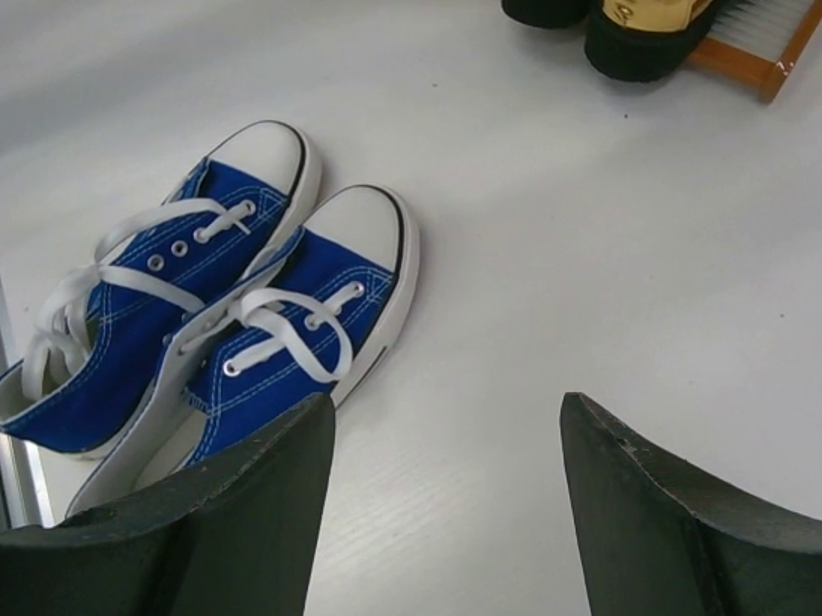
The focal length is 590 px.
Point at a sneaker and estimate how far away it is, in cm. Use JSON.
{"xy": [78, 385], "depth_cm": 30.5}
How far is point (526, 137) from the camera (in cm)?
42.5
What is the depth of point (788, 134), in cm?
41.2
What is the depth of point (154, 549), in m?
0.062
